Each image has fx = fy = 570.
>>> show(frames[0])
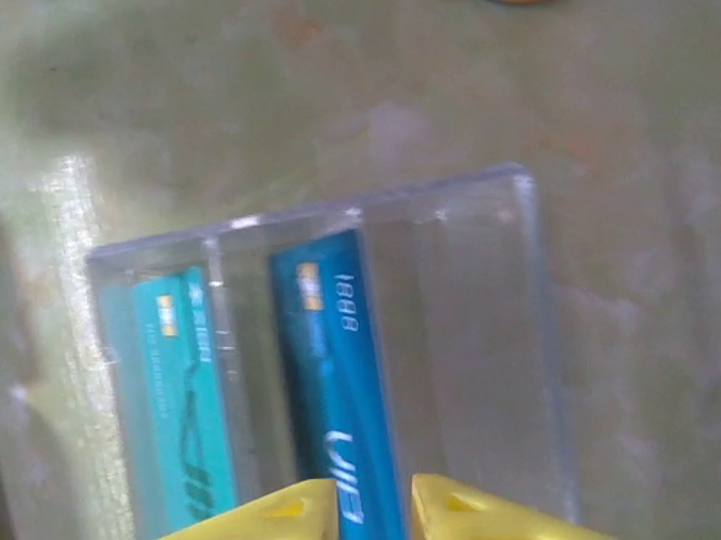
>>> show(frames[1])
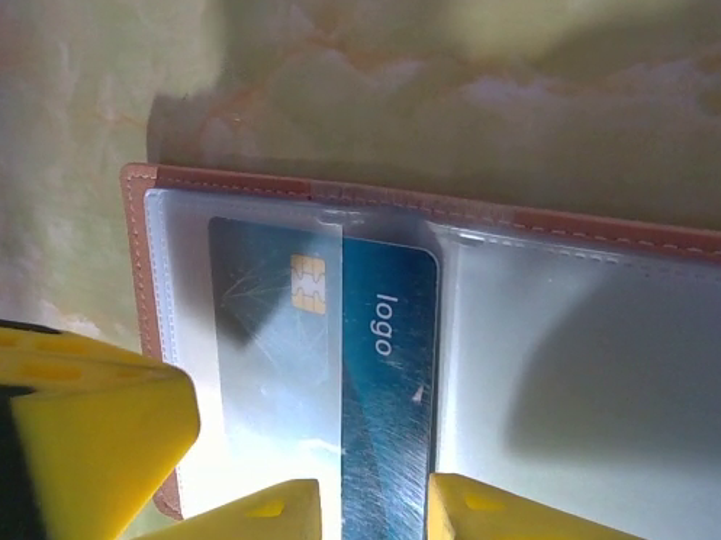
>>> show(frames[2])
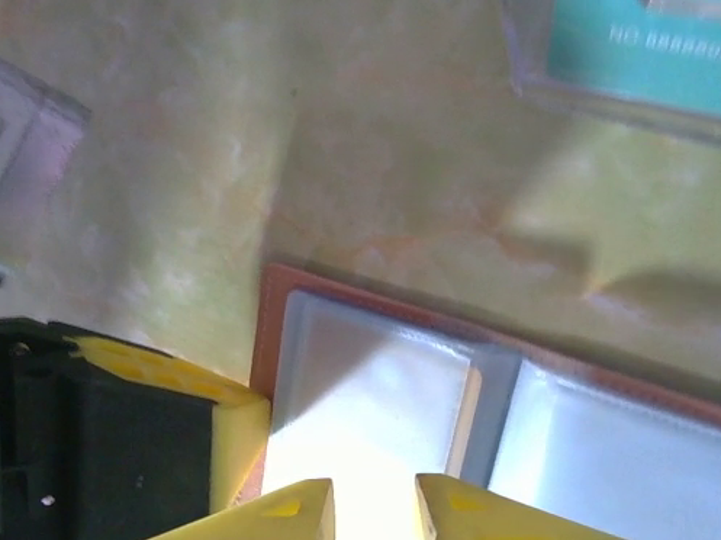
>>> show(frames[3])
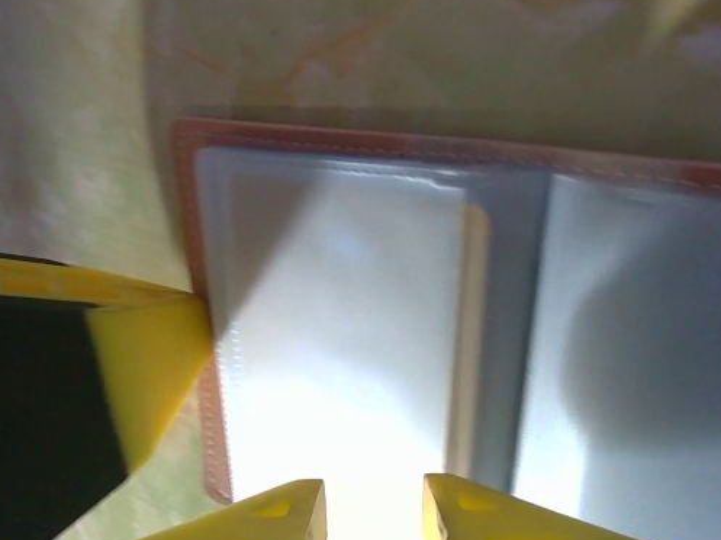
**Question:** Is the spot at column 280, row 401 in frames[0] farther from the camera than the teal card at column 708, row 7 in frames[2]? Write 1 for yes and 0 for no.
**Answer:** 1

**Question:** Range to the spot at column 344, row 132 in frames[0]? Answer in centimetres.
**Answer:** 17 cm

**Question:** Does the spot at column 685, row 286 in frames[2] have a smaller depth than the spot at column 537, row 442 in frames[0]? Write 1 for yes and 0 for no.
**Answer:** 1

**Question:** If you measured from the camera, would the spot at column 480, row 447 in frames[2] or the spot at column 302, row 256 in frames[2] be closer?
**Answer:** the spot at column 480, row 447 in frames[2]

